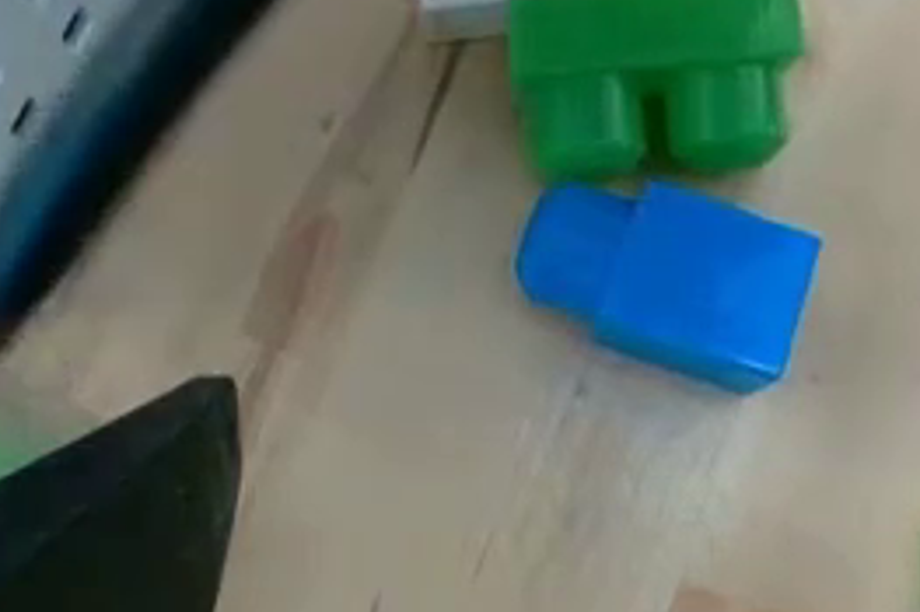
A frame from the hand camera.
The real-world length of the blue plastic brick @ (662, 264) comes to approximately 0.058 meters.
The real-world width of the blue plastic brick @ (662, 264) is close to 0.035 meters.
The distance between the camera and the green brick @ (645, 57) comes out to 0.248 meters.
